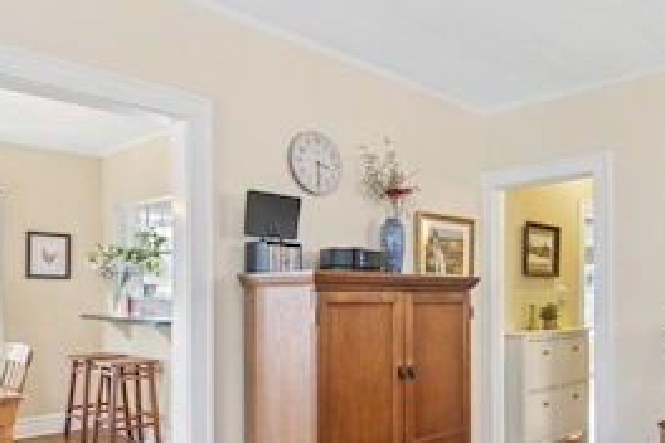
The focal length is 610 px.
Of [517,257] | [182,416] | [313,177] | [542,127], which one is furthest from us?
[517,257]

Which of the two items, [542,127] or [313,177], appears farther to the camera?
[542,127]

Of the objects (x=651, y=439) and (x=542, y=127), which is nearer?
(x=651, y=439)

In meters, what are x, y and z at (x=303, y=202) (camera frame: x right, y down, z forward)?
(-0.11, -0.07, 3.30)

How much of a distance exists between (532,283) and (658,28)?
2381 millimetres

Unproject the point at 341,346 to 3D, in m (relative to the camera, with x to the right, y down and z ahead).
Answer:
(0.06, 0.55, 2.62)

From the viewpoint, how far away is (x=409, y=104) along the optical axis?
3901 millimetres

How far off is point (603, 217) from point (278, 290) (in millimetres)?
2013

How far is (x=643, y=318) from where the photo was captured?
325 centimetres

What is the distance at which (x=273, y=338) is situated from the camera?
2797 millimetres

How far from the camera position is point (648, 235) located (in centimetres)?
329

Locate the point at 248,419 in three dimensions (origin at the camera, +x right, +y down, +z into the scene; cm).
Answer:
(-37, 95, 291)

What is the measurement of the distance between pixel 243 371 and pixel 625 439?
2.22 meters

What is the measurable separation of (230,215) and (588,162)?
2148mm

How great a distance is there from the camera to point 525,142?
13.2ft

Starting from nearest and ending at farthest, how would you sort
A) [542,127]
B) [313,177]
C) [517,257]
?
[313,177] < [542,127] < [517,257]

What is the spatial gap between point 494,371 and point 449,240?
985 mm

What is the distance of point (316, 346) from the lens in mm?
2552

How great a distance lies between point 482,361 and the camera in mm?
4068

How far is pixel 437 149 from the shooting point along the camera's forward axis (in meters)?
4.03

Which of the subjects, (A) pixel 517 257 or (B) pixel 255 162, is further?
(A) pixel 517 257

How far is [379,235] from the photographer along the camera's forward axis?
3.61 metres

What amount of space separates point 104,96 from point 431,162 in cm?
199
